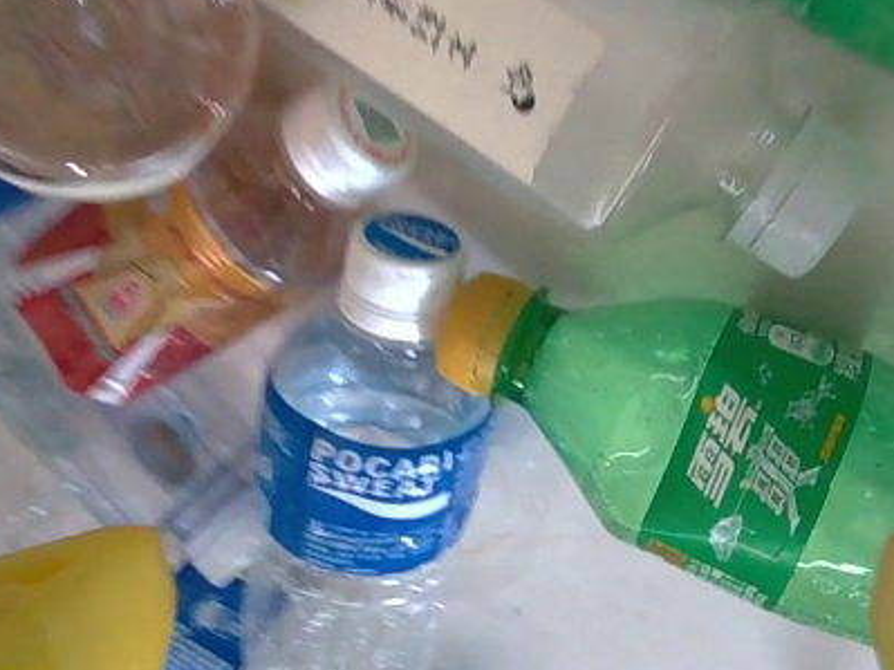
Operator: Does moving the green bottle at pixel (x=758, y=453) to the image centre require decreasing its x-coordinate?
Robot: yes
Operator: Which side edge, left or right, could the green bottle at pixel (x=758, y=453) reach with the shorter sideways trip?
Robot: right
